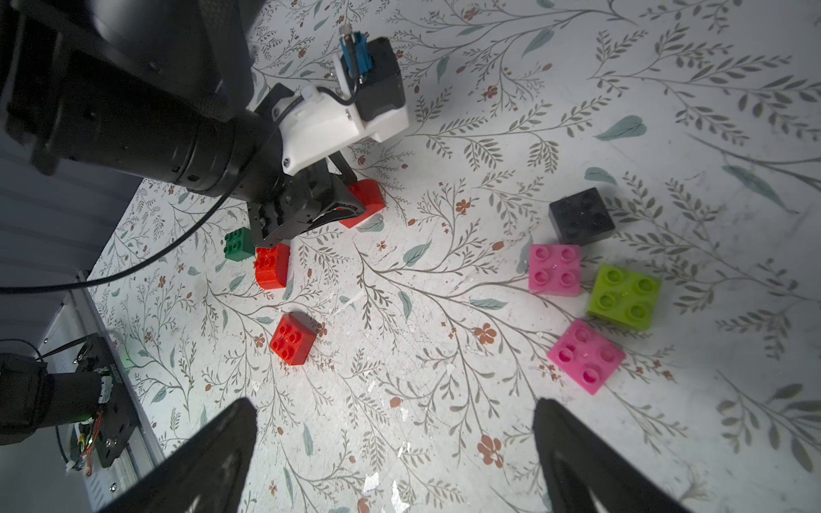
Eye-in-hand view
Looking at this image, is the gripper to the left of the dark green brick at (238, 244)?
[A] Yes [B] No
[B]
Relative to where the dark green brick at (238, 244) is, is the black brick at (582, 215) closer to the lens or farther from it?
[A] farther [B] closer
[B]
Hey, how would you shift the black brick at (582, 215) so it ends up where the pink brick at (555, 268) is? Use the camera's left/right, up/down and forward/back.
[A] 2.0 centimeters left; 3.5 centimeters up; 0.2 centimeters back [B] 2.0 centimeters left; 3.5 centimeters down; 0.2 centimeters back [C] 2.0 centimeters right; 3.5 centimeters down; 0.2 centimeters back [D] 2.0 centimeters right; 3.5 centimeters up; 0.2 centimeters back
[B]
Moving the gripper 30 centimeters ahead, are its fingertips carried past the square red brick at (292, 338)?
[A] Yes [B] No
[A]
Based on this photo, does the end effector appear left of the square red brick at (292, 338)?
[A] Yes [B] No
[B]
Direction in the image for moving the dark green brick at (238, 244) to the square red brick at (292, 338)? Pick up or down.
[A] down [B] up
[A]
